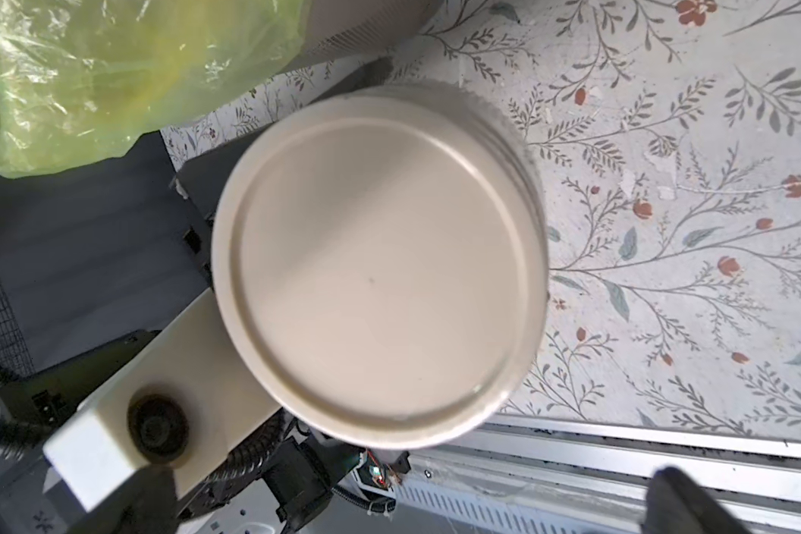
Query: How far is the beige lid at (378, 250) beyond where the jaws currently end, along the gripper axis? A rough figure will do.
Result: 0.04 m
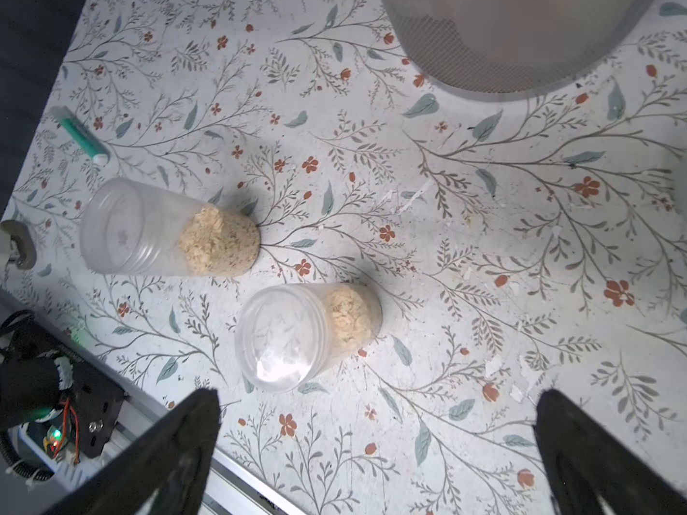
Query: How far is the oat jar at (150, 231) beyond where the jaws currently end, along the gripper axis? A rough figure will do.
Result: 0.13 m
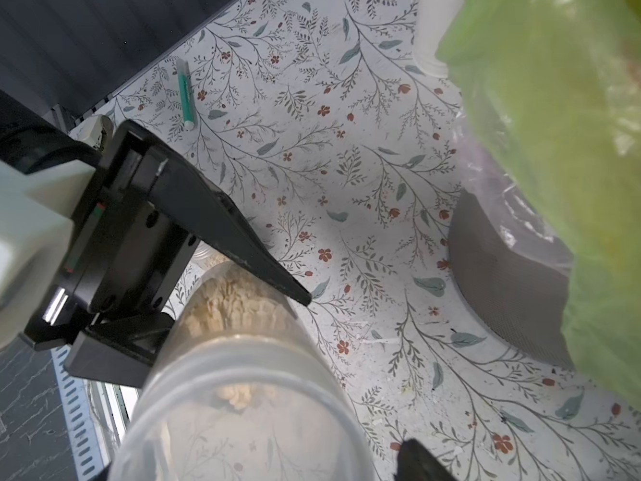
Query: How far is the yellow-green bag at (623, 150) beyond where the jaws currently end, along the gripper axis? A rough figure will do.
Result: 0.03 m
